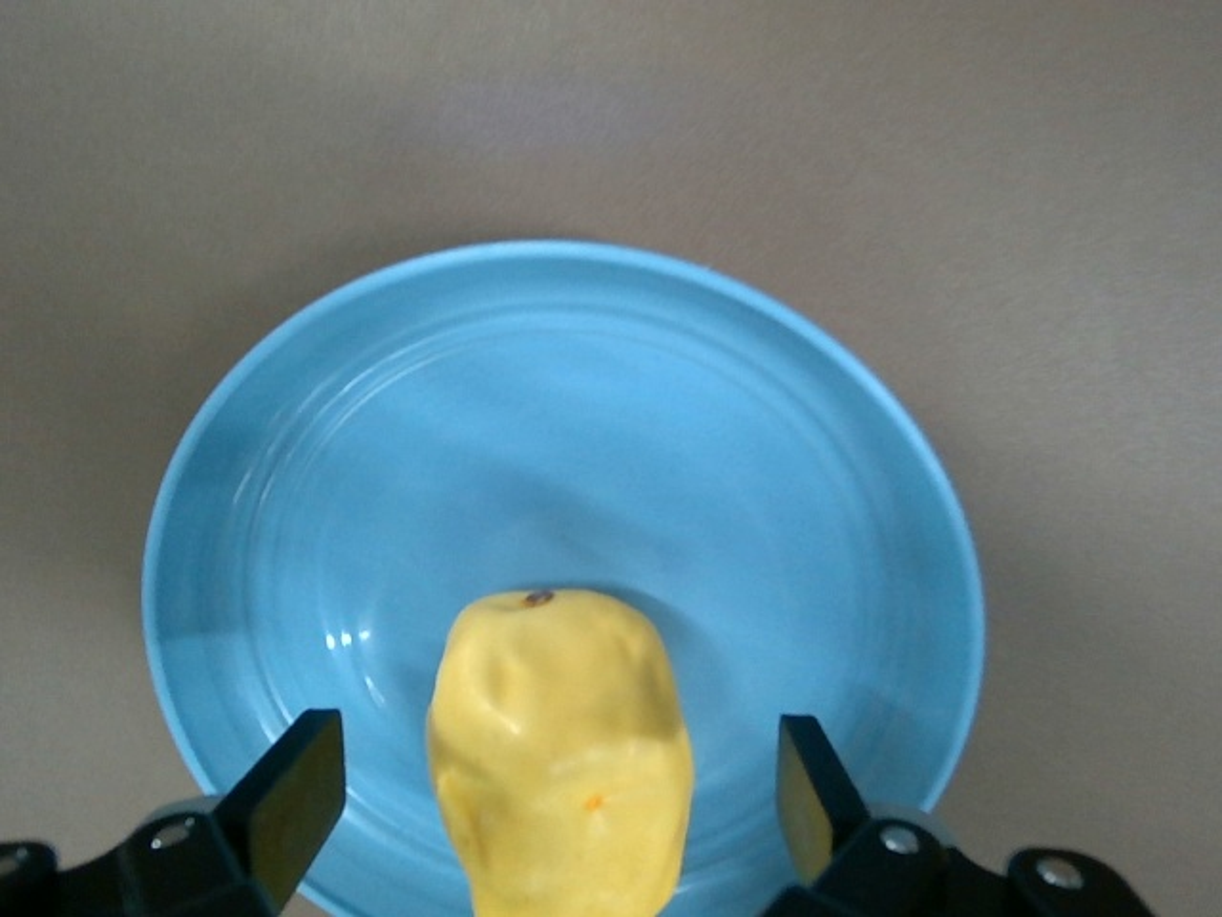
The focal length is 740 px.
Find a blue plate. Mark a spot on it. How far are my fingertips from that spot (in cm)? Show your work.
Where the fingertips would meet: pixel (567, 730), depth ≈ 16.4 cm
Blue plate: pixel (506, 415), depth ≈ 17.5 cm
Ahead = object depth - fingertip depth = 17.5 - 16.4 = 1.1 cm
Right of the fingertips ≈ -1.5 cm
Down from the fingertips ≈ -7.1 cm
Total distance = √(ahead² + right² + down²) = √(1.1² + (-1.5)² + (-7.1)²) = 7.3 cm
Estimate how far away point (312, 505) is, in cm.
18.2
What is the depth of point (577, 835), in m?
0.153
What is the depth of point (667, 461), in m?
0.177
